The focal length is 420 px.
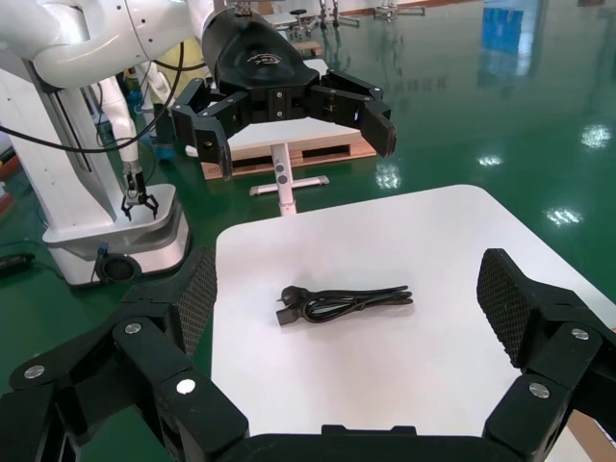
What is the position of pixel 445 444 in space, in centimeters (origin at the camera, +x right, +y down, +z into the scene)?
(2.2, 3.4, 6.5)

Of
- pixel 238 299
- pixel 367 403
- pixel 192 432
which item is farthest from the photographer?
pixel 238 299

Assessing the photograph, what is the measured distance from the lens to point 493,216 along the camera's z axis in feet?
2.635

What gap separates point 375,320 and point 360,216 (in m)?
0.280

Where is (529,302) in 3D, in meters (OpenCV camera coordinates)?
(0.061, 0.020, 0.112)

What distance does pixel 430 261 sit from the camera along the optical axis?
70.5cm

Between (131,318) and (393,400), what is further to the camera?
(393,400)

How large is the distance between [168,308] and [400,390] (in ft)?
1.519

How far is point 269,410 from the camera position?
503 millimetres

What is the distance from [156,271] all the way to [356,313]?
148.5 centimetres

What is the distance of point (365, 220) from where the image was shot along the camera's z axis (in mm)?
816

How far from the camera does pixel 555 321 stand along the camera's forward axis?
0.339 feet

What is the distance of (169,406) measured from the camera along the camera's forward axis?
76 mm

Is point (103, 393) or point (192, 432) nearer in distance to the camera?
point (192, 432)

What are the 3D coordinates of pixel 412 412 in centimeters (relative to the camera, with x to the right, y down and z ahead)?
(12.3, 21.3, 48.4)

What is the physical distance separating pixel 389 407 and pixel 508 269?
416 millimetres

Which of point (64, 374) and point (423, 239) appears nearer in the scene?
point (64, 374)

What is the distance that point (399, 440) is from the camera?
0.066m

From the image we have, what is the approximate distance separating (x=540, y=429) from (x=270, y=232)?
748mm

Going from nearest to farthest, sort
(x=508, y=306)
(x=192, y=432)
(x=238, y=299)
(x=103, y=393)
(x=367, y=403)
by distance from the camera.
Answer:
1. (x=192, y=432)
2. (x=103, y=393)
3. (x=508, y=306)
4. (x=367, y=403)
5. (x=238, y=299)

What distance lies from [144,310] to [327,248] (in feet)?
2.133

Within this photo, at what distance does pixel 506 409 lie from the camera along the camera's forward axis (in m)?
0.074

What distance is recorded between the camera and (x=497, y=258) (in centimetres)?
13.6
